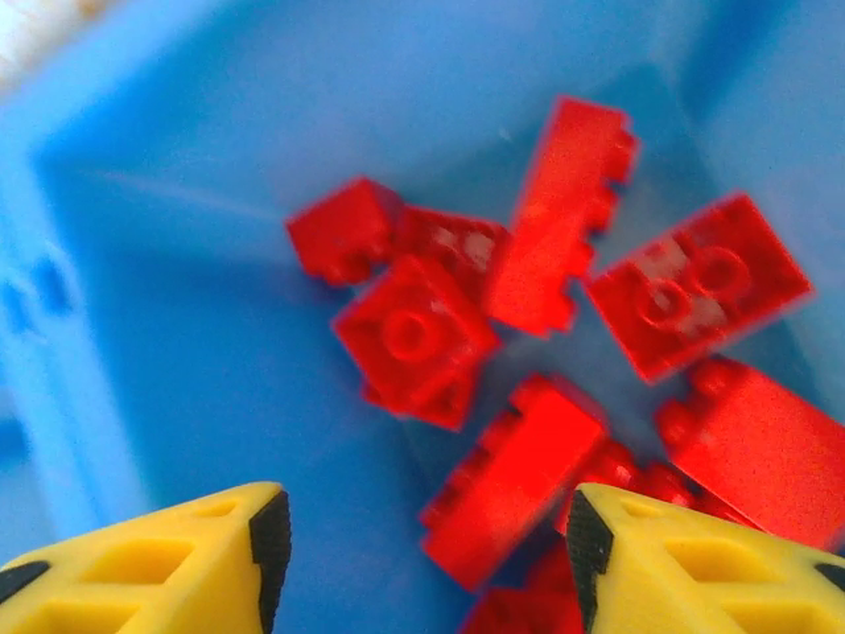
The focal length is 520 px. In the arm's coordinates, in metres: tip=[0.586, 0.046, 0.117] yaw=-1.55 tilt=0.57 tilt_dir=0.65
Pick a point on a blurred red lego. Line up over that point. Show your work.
Blurred red lego: pixel (508, 477)
Where the gripper would land: (500, 434)
Error right in the image: about 0.003 m
Error up in the image: about -0.011 m
Image right, in the arm's axes = (cos(yaw), sin(yaw)) = (cos(-1.55), sin(-1.55)) = (0.021, -1.000)
Image up, in the arm's axes = (-sin(yaw), cos(yaw)) = (1.000, 0.021)
Move = error right * image right + error up * image up = 0.003 * (0.021, -1.000) + (-0.011) * (1.000, 0.021) = (-0.011, -0.003) m
New position = tip + move = (0.586, 0.046) + (-0.011, -0.003) = (0.575, 0.043) m
Length of the move = sqrt((-0.011)^2 + (-0.003)^2) = 0.011 m
Lined up already (within 0.02 m)? 0.011 < 0.02, so yes
